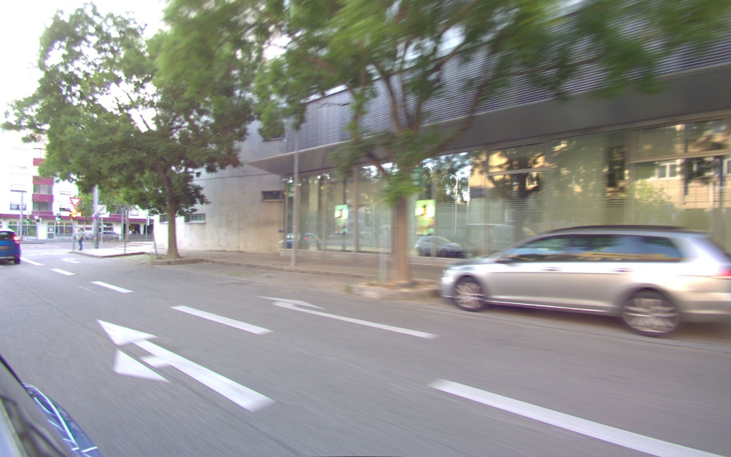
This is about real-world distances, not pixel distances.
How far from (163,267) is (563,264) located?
15374 mm

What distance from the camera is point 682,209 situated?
869 centimetres

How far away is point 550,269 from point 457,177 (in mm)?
10561

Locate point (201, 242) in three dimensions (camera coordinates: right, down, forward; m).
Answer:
(-9.44, 0.86, 22.60)

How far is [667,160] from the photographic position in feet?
29.8

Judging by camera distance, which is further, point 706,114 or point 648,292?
point 706,114

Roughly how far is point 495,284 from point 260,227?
51.9 ft

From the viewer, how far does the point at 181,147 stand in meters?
14.4

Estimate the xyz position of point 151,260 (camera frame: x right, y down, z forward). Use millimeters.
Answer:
(-10822, 1661, 19745)

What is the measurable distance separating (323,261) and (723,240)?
1281 cm

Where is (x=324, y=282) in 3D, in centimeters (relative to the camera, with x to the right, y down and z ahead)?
(-100, 154, 1088)

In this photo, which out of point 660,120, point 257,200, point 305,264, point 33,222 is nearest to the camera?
point 660,120

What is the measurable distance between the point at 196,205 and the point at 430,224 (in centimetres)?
1277

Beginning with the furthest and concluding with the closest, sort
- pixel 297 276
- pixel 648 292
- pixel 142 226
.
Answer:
pixel 142 226 > pixel 297 276 > pixel 648 292

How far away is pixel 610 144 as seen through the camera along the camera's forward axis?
1016cm

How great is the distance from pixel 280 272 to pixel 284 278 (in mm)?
1602

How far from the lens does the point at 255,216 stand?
20.5 meters

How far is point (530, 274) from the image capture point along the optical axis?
6.13 meters

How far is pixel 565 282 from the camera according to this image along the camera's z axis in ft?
19.0

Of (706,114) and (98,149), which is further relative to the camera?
(98,149)

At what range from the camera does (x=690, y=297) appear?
192 inches

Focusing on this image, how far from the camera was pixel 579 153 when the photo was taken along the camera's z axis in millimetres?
10357

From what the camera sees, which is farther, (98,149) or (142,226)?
(142,226)
